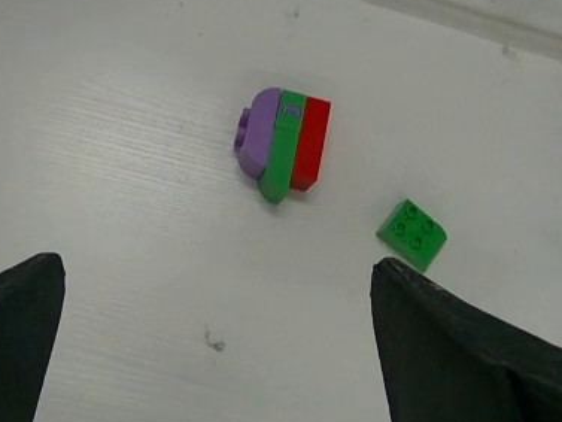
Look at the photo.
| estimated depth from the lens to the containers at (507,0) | 49cm |
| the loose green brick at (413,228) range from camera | 44cm |
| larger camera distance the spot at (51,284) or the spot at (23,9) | the spot at (23,9) |
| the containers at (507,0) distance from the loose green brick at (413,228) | 21cm |
